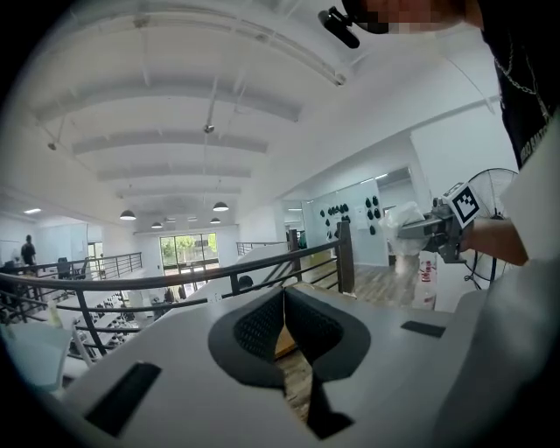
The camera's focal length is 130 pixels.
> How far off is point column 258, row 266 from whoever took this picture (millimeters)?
1130
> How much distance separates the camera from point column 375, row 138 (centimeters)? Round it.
132
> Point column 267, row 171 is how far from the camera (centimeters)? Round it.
377
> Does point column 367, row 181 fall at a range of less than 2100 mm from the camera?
no
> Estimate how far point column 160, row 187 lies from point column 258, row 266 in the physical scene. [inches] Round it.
228
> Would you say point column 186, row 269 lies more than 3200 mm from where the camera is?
yes
